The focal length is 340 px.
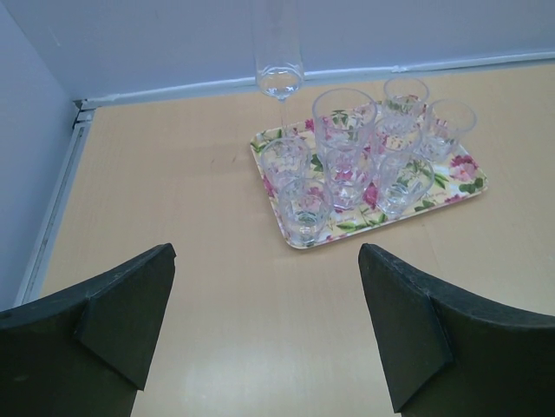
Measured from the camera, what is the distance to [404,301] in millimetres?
99

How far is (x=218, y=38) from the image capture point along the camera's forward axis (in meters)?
0.573

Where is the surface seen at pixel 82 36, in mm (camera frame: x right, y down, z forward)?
(-324, -289, 552)

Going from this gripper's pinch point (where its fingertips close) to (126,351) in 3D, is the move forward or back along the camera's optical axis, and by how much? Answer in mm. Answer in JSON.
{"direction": "back", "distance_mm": 46}

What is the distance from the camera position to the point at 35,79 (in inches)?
21.63

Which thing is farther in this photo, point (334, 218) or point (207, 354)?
point (334, 218)

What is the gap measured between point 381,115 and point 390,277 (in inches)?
19.64

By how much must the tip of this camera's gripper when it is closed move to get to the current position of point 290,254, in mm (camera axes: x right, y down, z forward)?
(19, 37, 287)

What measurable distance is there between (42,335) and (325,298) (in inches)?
14.14

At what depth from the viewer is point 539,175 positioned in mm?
481

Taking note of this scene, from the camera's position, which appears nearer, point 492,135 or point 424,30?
point 492,135

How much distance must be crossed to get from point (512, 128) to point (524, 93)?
93mm

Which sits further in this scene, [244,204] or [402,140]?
[402,140]

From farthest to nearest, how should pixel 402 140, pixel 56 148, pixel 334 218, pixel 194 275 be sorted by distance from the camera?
pixel 56 148 > pixel 402 140 > pixel 334 218 > pixel 194 275

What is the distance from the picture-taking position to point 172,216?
1.565ft

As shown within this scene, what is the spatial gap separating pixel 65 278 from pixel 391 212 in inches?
17.25

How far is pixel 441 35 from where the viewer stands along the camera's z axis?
1.955 ft

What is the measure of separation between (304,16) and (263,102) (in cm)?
15.2

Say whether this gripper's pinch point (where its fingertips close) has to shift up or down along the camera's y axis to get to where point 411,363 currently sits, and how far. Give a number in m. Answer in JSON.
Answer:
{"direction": "down", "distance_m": 0.026}

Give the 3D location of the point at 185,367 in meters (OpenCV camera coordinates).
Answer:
(-0.104, 0.170, 0.371)

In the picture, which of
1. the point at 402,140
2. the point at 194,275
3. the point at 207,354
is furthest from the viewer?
the point at 402,140

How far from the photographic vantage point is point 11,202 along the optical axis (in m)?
0.475

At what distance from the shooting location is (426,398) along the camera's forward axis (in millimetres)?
85

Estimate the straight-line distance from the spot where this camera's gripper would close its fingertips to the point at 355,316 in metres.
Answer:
0.278

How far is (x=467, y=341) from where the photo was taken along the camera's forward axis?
0.066m

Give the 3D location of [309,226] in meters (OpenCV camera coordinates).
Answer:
(0.039, 0.017, 0.452)

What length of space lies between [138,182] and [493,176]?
525 mm
